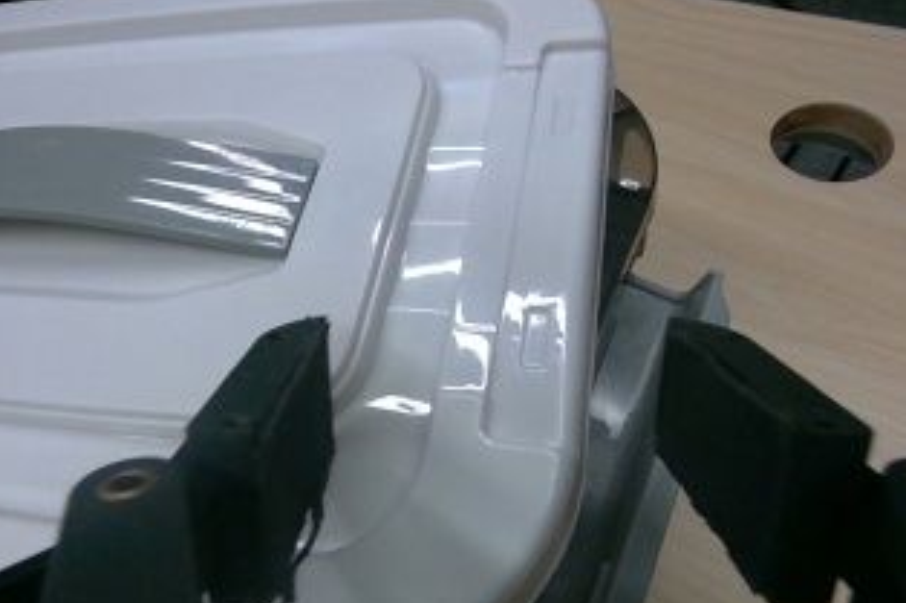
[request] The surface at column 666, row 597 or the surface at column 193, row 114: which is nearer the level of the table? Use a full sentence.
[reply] Of the surface at column 666, row 597 and the surface at column 193, row 114, the surface at column 666, row 597 is lower.
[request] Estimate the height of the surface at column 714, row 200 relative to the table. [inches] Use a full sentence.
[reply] Measured up from the table, the surface at column 714, row 200 is at 0.0 inches.
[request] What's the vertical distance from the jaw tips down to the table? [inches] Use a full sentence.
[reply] The tool tip's height over the table is 5.3 inches.
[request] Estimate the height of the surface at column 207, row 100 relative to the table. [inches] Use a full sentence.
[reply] Measured up from the table, the surface at column 207, row 100 is at 5.2 inches.
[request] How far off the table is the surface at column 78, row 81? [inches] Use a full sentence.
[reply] Measured up from the table, the surface at column 78, row 81 is at 5.1 inches.
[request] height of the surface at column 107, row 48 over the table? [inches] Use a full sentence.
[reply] Relative to the table, the height of the surface at column 107, row 48 is 5.2 inches.
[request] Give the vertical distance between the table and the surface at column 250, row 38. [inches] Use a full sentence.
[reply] Relative to the table, the height of the surface at column 250, row 38 is 5.2 inches.
